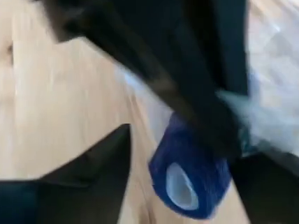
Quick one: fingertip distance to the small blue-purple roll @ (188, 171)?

Around 2.1 cm

